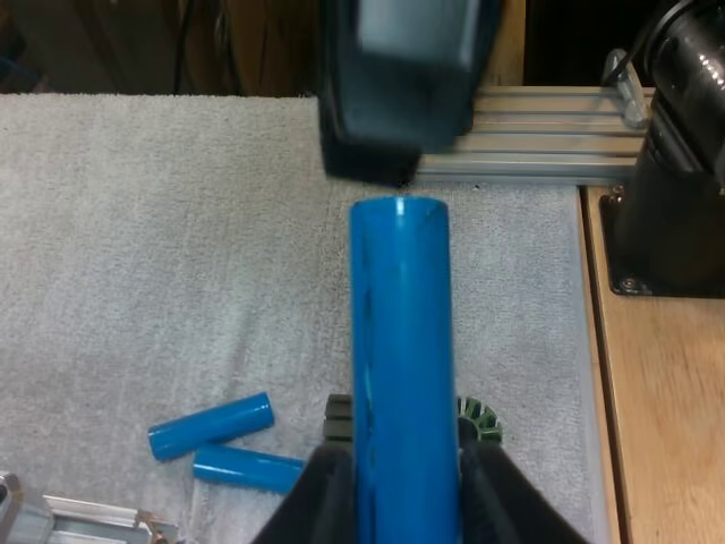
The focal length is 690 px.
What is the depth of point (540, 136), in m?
0.487
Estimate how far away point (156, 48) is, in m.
1.489
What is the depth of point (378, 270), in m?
0.096
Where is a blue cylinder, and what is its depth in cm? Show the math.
Position in the image: (403, 401)
Opposite edges: (353, 372), (452, 369)
Apparent size = sqrt((452 - 353)^2 + (372 - 369)^2) = 99 px
True size: about 1.4 cm
Depth = focal length * true size / apparent size = 690 * 1.4 / 99 = 9.8 cm
